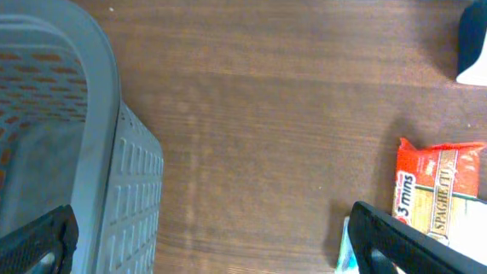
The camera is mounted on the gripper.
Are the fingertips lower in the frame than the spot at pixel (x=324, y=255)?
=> No.
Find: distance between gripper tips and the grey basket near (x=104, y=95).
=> Around 3.8 in to the grey basket near (x=104, y=95).
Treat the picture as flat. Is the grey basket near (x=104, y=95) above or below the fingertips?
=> In the picture, the grey basket near (x=104, y=95) is above the fingertips.
